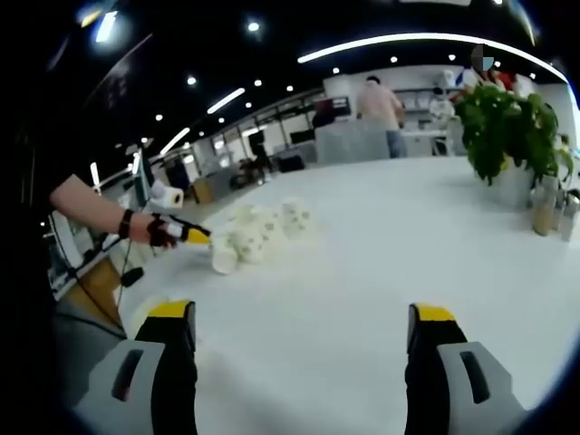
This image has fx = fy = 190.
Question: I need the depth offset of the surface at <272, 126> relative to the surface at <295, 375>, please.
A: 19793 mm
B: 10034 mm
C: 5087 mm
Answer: C

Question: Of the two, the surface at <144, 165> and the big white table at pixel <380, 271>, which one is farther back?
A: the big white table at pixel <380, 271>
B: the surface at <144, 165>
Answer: B

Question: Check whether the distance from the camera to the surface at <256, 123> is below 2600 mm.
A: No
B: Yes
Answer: A

